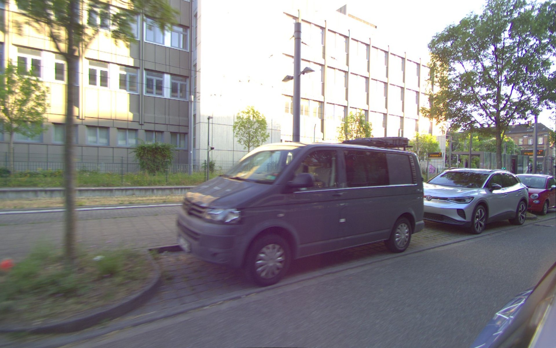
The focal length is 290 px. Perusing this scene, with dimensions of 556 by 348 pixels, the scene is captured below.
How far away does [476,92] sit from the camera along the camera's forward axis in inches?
433

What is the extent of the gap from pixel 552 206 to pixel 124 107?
28.2 metres

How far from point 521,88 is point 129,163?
26227mm

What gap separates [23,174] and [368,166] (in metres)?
22.1

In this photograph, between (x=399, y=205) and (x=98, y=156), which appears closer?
(x=399, y=205)

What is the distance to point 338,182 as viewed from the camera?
4.46 m

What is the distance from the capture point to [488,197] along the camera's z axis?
7311mm

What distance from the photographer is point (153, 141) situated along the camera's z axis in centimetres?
2643

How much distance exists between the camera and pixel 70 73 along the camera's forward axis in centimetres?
345

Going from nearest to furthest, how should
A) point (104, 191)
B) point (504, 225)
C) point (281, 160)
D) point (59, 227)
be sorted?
point (281, 160), point (59, 227), point (504, 225), point (104, 191)

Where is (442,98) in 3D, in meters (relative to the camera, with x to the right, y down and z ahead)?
(6.44, -2.67, 11.01)

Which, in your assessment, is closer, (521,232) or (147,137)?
(521,232)

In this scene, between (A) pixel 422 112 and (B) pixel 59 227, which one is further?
(A) pixel 422 112

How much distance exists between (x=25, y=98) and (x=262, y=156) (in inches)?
683

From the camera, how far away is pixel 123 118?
81.4 feet

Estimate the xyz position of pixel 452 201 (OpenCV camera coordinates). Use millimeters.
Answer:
(4437, 728, 7163)

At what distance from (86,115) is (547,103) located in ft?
91.7

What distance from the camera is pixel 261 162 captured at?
438 cm

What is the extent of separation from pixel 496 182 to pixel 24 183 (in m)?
21.2

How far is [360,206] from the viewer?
459 centimetres

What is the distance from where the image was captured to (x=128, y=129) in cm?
2539

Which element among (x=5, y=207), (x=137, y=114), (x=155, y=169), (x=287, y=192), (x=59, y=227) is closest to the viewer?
(x=287, y=192)

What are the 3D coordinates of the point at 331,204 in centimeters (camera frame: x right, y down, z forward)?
(85, 49, 426)
